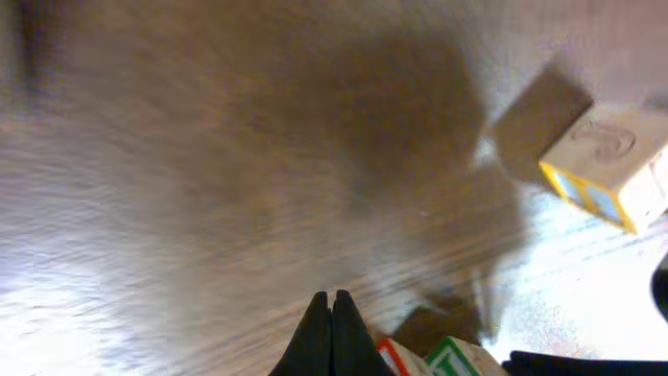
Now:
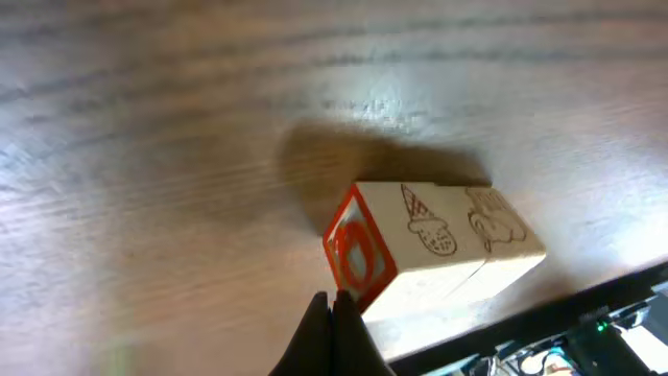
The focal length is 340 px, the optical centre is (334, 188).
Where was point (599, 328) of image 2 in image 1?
out of view
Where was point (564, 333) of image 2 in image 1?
out of view
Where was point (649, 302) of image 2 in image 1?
out of view
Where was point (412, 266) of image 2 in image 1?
out of view
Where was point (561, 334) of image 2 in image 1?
out of view
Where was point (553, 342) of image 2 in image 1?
out of view
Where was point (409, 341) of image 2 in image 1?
out of view
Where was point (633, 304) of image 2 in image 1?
out of view
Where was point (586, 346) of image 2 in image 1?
out of view
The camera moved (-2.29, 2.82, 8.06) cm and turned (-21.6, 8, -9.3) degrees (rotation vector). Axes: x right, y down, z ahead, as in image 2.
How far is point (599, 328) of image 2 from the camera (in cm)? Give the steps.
Match in image 1: out of view, so can't triangulate
Depth by eye: about 37.2 cm
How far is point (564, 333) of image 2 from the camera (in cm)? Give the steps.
Match in image 1: out of view, so can't triangulate
Depth by eye: about 36.7 cm
